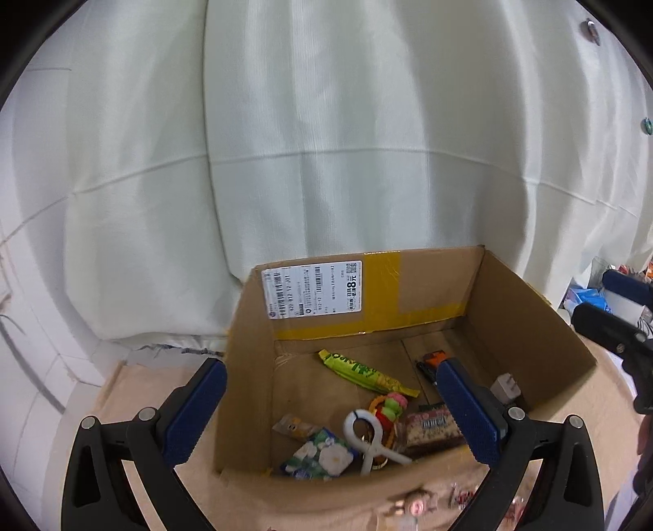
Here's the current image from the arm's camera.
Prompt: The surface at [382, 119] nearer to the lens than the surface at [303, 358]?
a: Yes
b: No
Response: a: Yes

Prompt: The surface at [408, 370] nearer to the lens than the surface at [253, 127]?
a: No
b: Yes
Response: a: No

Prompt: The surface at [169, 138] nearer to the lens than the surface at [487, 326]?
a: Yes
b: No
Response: a: Yes

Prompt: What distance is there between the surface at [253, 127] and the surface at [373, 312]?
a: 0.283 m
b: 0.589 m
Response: a: 0.283 m

